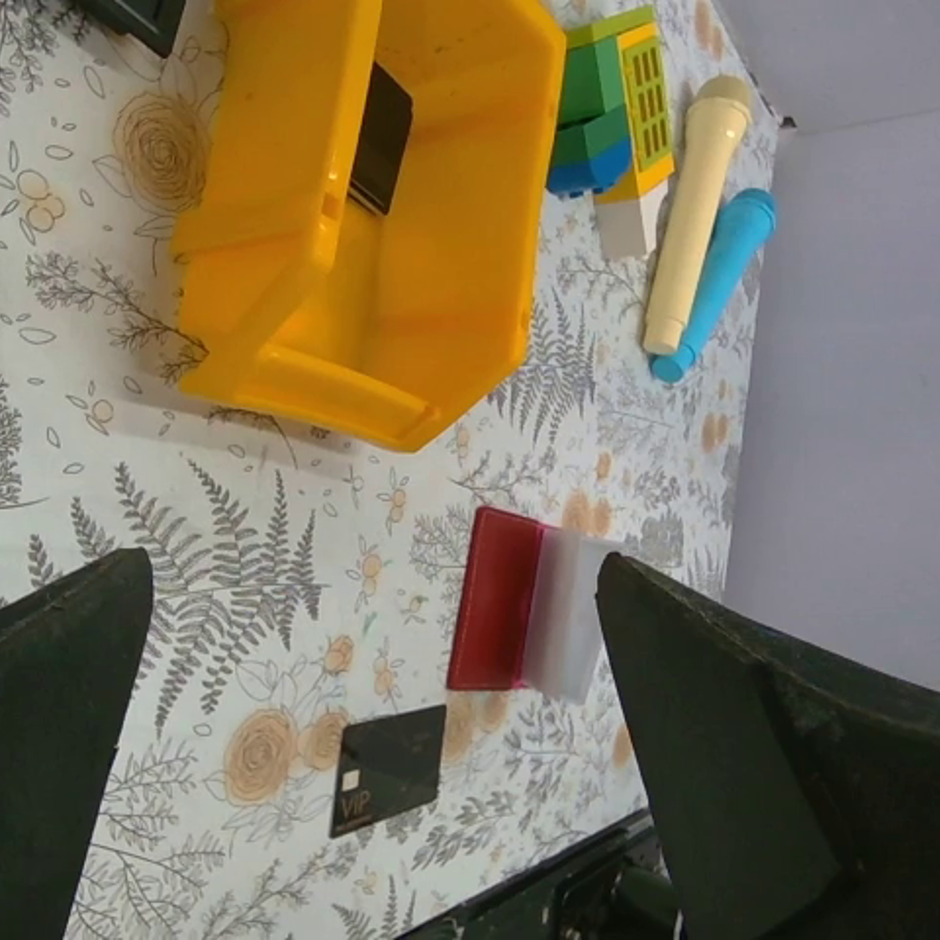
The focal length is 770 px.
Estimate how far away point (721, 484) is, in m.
0.776
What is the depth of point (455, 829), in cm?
44.2
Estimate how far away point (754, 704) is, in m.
0.089
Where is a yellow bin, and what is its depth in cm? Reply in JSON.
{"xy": [361, 235], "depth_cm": 34.0}
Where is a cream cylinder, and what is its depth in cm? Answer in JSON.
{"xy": [692, 218], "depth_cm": 58.9}
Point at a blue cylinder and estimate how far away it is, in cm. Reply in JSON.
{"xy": [715, 281], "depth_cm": 63.2}
